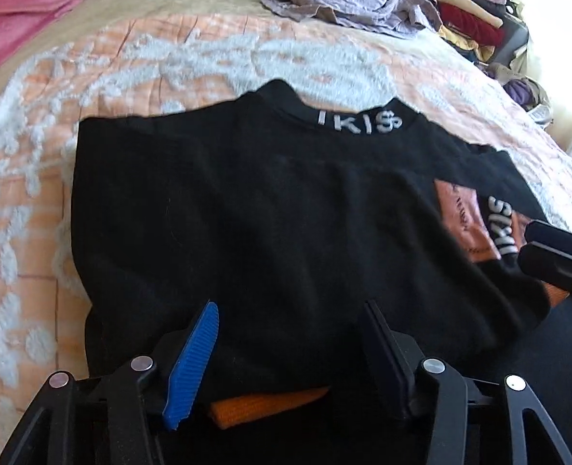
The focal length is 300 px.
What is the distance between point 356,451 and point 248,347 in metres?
0.066

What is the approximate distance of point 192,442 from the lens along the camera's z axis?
8.7 cm

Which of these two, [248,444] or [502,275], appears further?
[502,275]

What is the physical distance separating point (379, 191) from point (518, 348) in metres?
0.131

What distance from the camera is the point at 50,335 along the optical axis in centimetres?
10.7

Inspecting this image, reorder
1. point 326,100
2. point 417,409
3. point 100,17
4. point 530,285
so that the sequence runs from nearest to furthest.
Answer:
point 417,409
point 530,285
point 326,100
point 100,17

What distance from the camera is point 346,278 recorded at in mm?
131

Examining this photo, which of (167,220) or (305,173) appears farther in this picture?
(305,173)

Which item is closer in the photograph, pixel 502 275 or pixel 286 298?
pixel 286 298

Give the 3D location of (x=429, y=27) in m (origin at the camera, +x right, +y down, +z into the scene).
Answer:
(0.395, -0.565, 0.604)

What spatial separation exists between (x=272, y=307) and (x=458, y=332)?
92 millimetres

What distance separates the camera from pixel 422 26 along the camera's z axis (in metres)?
0.599

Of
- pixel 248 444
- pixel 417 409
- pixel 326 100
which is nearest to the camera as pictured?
pixel 417 409

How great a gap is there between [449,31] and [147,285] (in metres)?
1.838

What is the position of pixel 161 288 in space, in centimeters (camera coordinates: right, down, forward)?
(-4.9, 2.2, 10.9)

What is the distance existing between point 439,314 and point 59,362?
0.615 ft

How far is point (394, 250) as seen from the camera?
149mm

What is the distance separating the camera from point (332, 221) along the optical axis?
15.2 centimetres

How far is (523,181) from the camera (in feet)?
0.787

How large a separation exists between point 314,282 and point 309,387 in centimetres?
4.4

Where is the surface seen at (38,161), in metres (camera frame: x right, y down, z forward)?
(-0.183, -0.053, 0.159)

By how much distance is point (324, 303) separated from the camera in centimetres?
12.0

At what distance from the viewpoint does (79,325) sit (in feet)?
0.377
